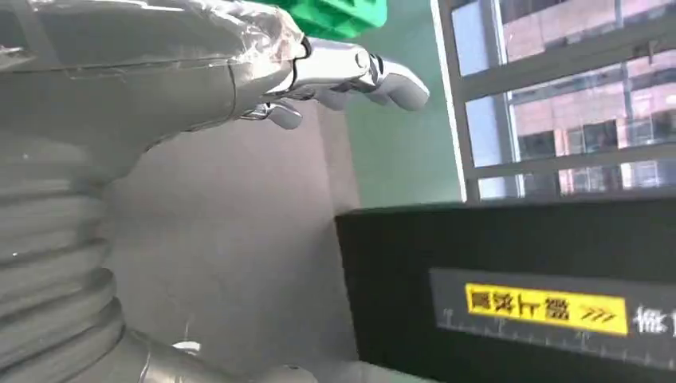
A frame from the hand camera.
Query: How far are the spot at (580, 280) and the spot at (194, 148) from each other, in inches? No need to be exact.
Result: Best guess: 9 in.
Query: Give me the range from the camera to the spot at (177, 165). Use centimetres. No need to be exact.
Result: Approximately 20 cm.
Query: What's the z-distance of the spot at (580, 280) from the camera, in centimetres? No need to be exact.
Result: It's roughly 19 cm from the lens.
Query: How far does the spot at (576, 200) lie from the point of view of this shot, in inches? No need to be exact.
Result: The camera is 7 in from the spot at (576, 200).
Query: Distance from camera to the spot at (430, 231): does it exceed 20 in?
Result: No
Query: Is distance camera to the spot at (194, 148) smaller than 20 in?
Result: Yes
